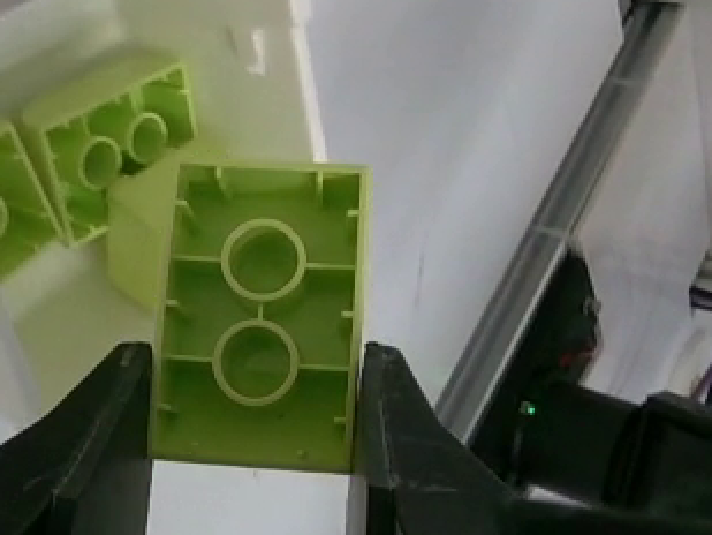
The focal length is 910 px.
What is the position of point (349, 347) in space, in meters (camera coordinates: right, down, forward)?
(-0.001, 0.012, 0.141)

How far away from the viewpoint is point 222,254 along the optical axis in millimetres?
140

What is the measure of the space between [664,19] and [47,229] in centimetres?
50.5

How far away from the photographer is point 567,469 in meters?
0.496

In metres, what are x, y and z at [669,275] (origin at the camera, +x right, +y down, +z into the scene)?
(0.241, 0.006, 0.730)

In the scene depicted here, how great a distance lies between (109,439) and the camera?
0.351 feet

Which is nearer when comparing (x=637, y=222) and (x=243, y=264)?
(x=243, y=264)

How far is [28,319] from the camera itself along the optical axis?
22.7 cm

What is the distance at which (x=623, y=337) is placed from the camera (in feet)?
2.181

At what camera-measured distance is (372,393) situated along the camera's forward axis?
12.2 cm

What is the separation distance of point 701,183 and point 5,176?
0.645 meters

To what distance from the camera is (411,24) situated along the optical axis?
0.356 metres

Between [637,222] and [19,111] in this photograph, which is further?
[637,222]

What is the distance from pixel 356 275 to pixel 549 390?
0.398m

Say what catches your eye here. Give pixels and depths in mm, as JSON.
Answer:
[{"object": "lime green plastic brick", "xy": [259, 284], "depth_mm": 143}]

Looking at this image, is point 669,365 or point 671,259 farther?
point 669,365

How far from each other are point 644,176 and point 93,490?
56.3 centimetres

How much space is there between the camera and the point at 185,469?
0.305 m
